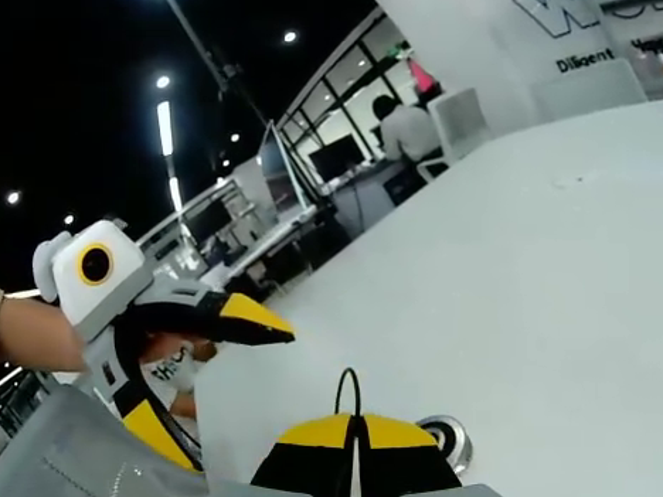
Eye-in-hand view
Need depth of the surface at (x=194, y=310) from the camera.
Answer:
About 18.2 cm
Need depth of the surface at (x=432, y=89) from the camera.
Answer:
About 200.7 cm
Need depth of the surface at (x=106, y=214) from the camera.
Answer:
About 321.8 cm
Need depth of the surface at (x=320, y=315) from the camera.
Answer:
About 43.2 cm
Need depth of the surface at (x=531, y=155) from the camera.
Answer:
About 54.2 cm
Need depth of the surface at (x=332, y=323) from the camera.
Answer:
About 38.7 cm
